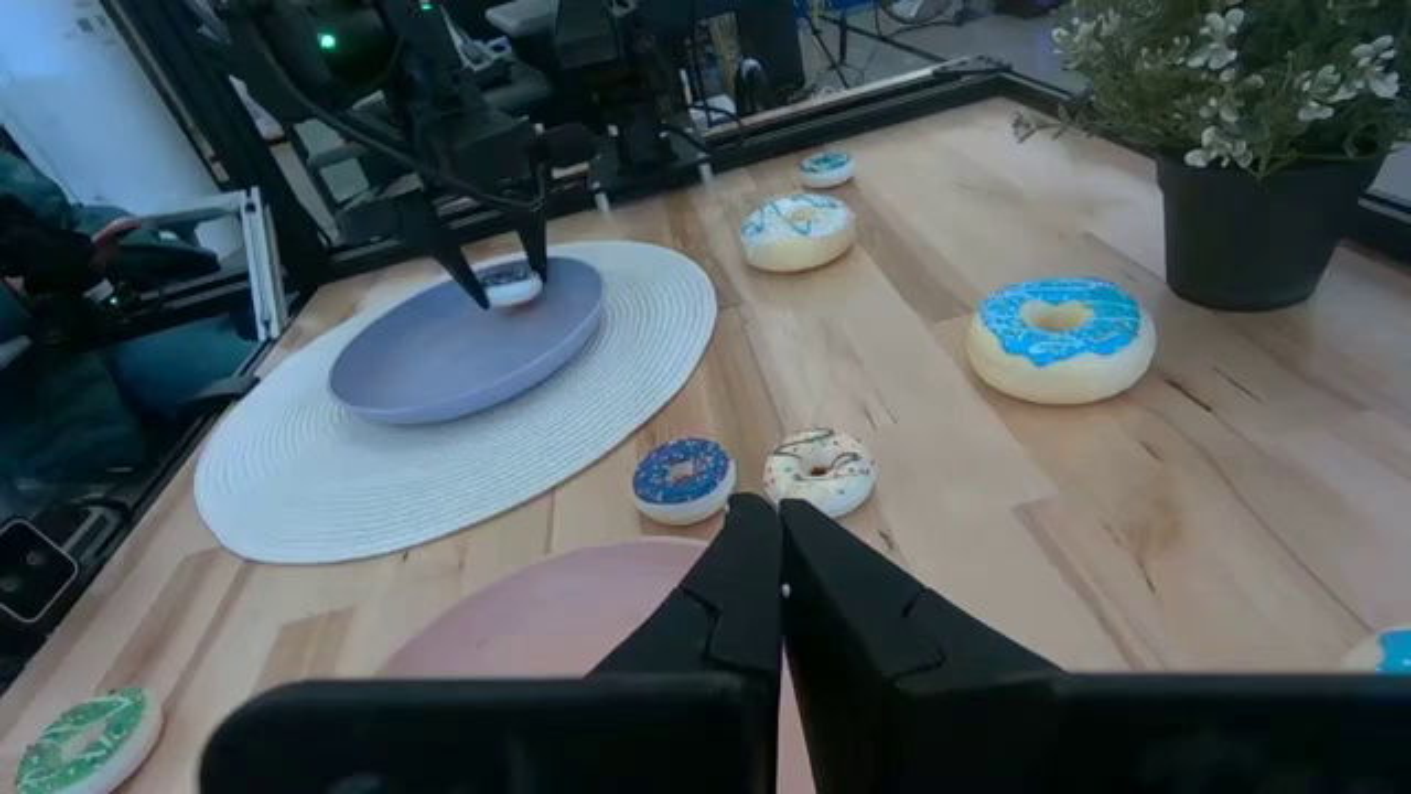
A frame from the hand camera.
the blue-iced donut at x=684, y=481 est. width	4.7 cm.
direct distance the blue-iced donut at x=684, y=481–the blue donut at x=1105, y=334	19.9 cm.
